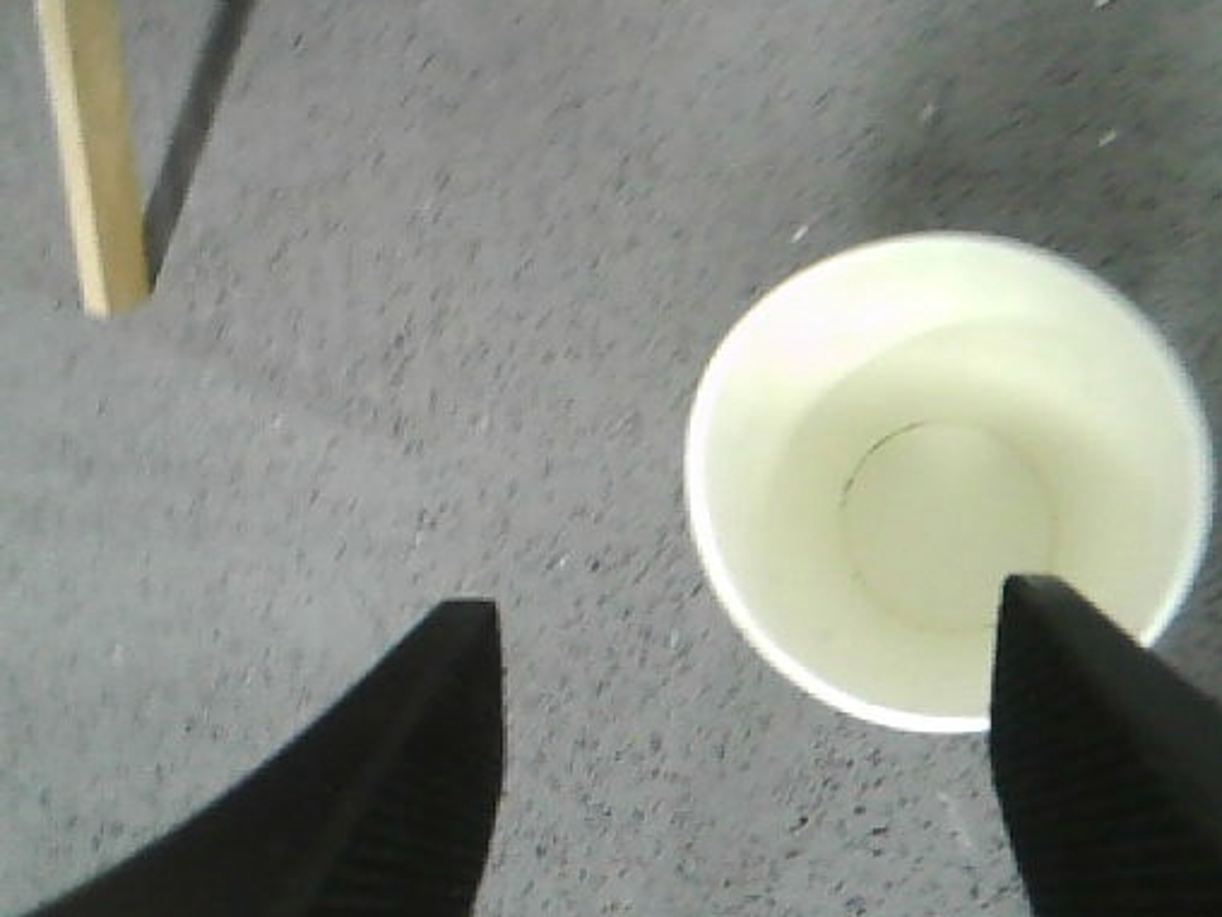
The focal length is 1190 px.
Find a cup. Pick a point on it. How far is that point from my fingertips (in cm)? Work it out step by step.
Where the fingertips would meet: pixel (749, 666), depth ≈ 12.0 cm
Cup: pixel (944, 415), depth ≈ 31.7 cm
Ahead = object depth - fingertip depth = 31.7 - 12.0 = 19.7 cm
Right of the fingertips ≈ 5.2 cm
Down from the fingertips ≈ -1.8 cm
Total distance = √(ahead² + right² + down²) = √(19.7² + 5.2² + (-1.8)²) = 20.5 cm
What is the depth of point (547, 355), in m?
0.363
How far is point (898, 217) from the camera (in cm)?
35.4
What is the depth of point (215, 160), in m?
0.401
